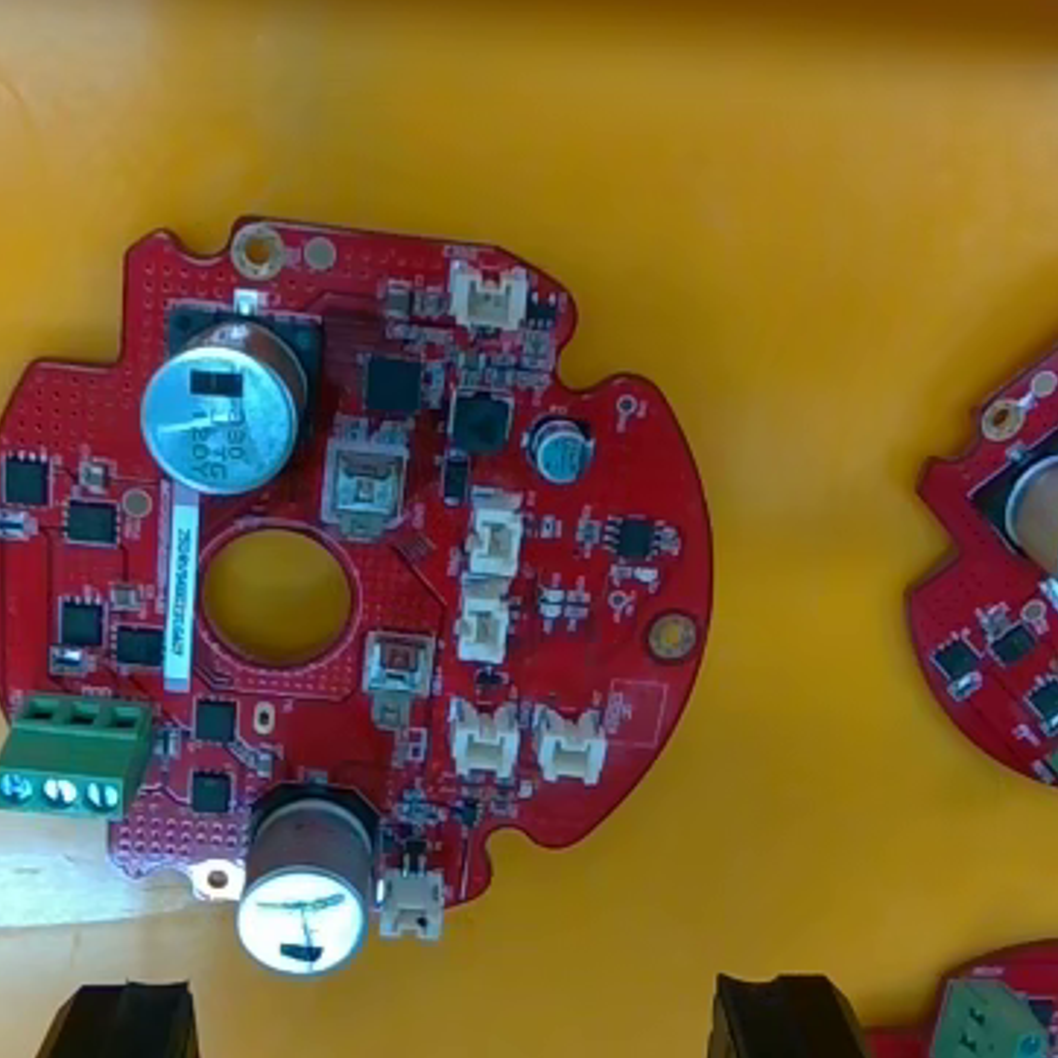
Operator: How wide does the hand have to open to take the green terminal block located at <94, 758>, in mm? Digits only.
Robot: 17
